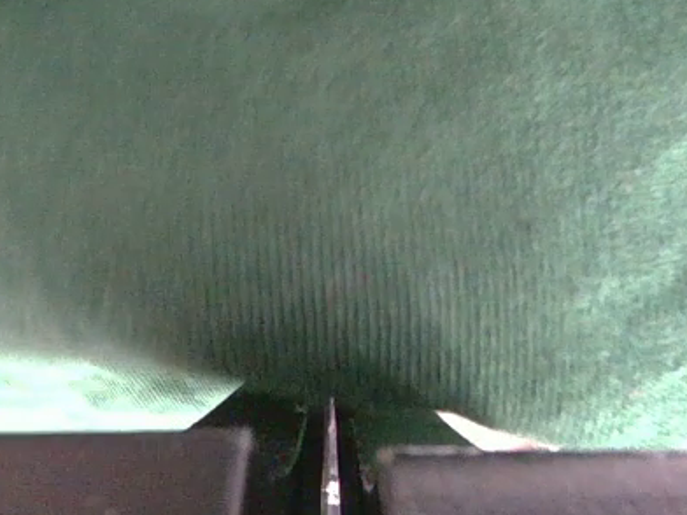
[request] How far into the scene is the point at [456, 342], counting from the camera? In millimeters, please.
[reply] Looks like 103 mm.
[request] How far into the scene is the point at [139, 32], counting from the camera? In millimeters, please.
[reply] Looks like 102 mm.
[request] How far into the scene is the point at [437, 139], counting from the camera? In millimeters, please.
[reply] Looks like 101 mm.
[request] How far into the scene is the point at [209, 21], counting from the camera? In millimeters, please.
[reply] Looks like 101 mm.
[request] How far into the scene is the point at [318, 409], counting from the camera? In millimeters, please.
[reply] Looks like 104 mm.
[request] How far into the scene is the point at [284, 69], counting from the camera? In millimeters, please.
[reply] Looks like 100 mm.
